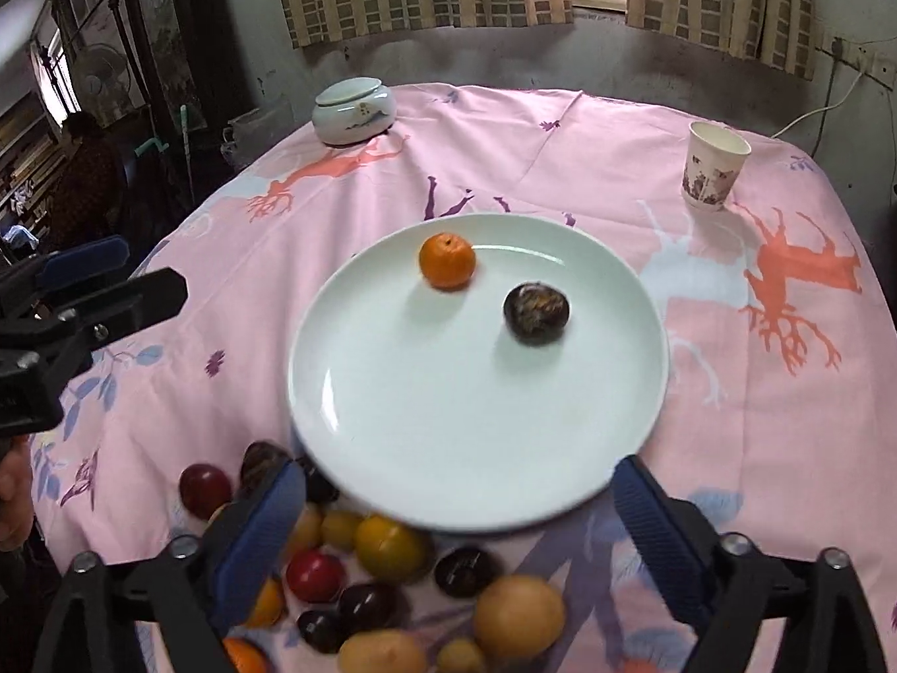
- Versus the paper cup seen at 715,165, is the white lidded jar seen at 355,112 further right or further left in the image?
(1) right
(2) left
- 2
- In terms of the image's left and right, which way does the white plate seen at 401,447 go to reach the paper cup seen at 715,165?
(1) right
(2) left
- 1
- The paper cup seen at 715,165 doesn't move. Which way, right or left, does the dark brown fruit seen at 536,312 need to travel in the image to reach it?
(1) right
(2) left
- 1
